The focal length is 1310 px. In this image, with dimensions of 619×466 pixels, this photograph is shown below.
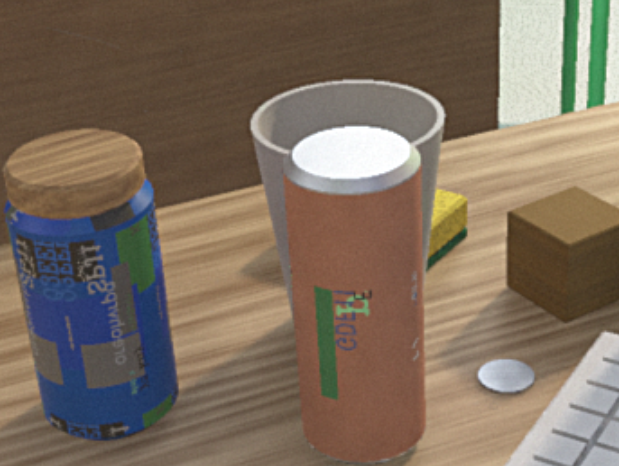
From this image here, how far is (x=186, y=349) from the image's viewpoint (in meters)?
0.631

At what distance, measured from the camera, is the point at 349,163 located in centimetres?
49.4

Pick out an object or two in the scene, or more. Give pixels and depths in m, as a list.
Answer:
- can [358, 291]: 0.502 m
- cube [571, 253]: 0.613 m

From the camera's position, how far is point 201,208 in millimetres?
758

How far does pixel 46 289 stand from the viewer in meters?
0.531

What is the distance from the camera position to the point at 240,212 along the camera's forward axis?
75.2cm

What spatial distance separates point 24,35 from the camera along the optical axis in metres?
0.881

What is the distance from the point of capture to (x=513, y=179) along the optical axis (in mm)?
767

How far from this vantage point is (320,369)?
52.7 cm
